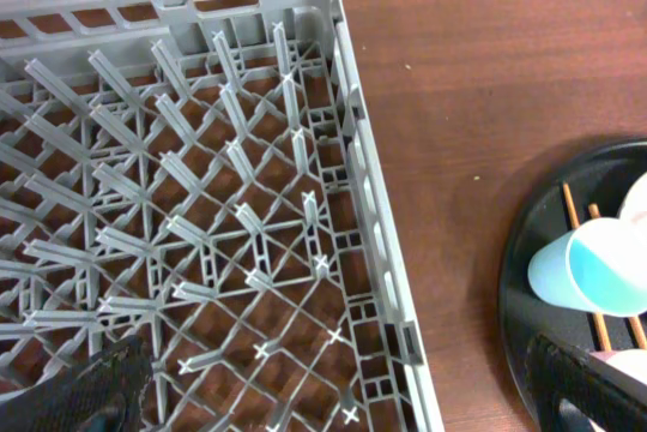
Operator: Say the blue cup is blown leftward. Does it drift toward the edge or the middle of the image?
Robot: The middle.
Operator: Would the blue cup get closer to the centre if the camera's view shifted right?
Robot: Yes.
